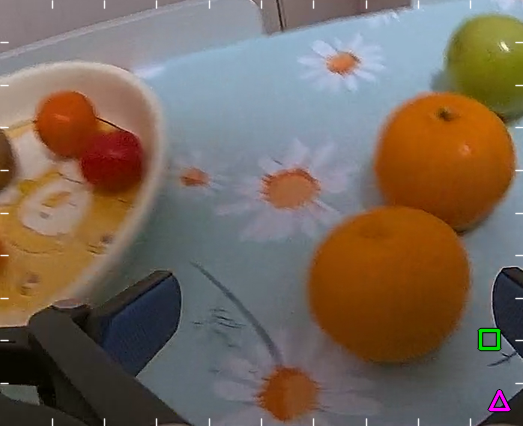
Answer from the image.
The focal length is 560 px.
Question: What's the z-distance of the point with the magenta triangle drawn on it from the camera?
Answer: around 182 millimetres

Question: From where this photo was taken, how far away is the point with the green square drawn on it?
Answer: around 199 millimetres

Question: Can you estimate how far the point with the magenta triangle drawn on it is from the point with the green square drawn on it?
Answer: around 26 millimetres

